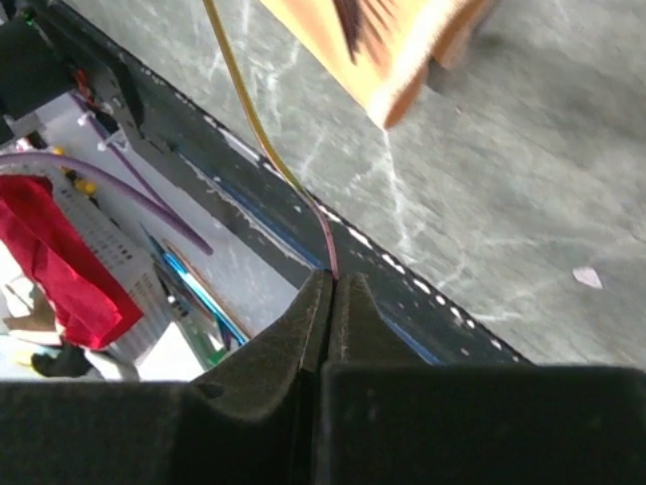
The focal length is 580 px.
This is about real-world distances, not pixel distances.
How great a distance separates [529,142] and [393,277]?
0.452 ft

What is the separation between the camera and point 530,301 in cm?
21.9

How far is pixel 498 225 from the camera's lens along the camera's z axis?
0.666 ft

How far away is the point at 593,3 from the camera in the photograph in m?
0.125

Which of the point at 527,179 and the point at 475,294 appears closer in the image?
the point at 527,179

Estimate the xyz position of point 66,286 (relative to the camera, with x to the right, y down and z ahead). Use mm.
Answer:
(-291, 49, 684)

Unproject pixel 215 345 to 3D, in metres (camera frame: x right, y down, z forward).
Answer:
(-0.142, 0.136, 0.794)

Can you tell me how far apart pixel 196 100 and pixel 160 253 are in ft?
1.270

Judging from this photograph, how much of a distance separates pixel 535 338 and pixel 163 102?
27.8 cm

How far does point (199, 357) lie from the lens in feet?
3.191

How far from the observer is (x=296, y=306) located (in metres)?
0.118

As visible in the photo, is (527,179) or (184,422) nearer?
(184,422)

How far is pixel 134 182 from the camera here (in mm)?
581

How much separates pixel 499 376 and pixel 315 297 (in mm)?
88

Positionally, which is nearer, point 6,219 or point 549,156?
point 549,156

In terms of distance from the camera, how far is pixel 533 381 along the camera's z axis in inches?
1.30

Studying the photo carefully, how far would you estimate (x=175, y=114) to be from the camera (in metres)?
0.383

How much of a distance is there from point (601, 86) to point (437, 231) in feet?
0.353

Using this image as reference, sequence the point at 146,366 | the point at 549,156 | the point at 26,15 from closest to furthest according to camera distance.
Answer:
the point at 549,156 → the point at 26,15 → the point at 146,366

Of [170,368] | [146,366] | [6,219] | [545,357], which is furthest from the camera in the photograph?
[170,368]

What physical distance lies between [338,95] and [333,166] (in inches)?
1.85

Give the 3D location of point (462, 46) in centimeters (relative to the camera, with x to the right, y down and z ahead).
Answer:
(3.9, -5.5, 15.6)

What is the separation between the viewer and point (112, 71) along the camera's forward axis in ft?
1.270
